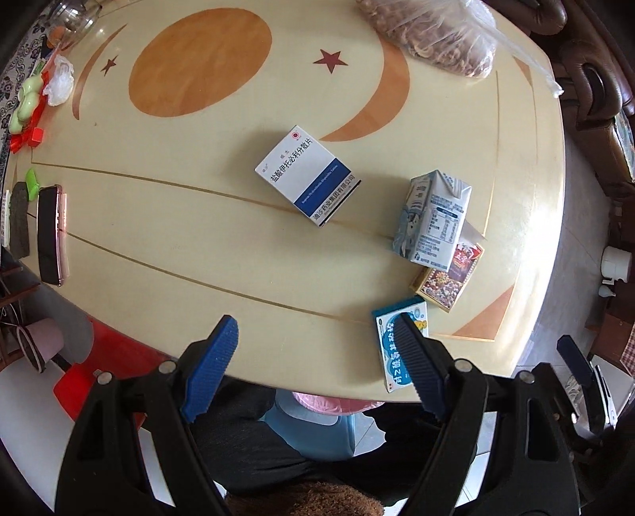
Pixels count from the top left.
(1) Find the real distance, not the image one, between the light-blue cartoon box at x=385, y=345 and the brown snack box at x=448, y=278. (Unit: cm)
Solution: 10.2 centimetres
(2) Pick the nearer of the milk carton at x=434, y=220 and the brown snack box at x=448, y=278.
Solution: the milk carton
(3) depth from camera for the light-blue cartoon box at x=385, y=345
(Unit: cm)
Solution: 24.9 centimetres
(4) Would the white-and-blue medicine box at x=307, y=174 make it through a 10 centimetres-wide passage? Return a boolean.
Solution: true
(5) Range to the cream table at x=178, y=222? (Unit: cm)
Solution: 23.5 centimetres
